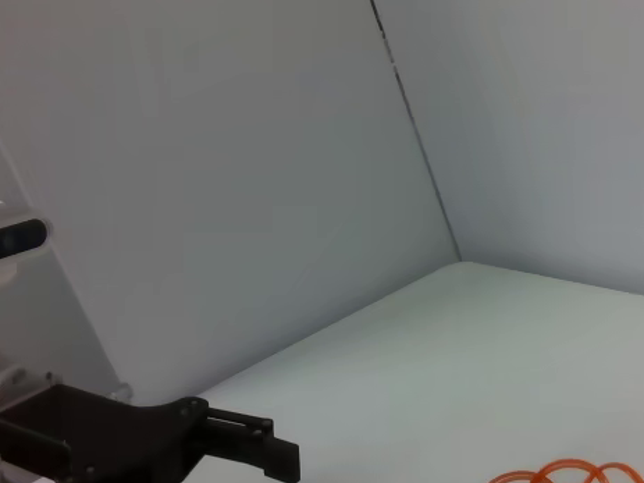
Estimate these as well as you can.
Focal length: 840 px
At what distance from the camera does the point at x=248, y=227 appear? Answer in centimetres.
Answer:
88.4 centimetres
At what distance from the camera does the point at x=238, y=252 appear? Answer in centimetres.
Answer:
88.4 centimetres
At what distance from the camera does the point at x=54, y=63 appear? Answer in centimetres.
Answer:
80.2 centimetres
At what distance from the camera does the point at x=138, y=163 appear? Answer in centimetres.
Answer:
83.8 centimetres
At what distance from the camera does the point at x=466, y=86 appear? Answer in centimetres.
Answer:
81.0 centimetres
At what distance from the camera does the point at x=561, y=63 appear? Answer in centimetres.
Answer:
67.5 centimetres
